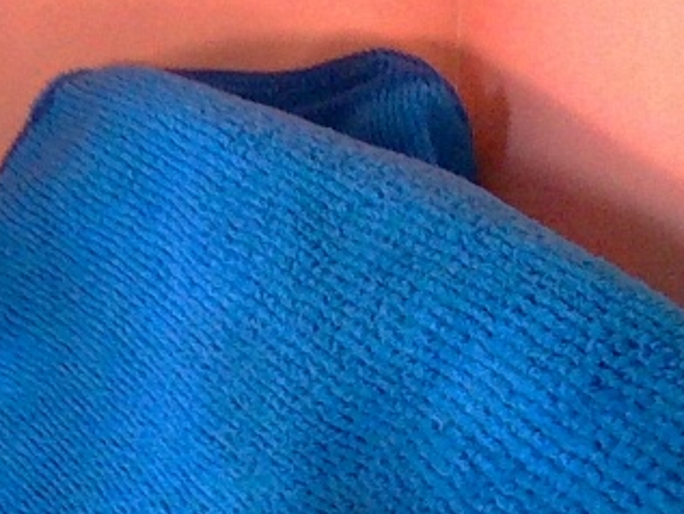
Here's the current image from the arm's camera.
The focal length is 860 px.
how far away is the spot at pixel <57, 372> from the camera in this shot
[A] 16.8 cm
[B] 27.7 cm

A

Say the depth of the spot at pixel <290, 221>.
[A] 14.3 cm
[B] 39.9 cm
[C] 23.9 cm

A

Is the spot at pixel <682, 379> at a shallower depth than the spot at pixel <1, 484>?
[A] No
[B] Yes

B

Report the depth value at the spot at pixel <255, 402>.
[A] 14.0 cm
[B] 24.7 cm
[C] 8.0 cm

A

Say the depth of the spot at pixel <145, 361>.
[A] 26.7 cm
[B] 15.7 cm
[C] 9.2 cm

B

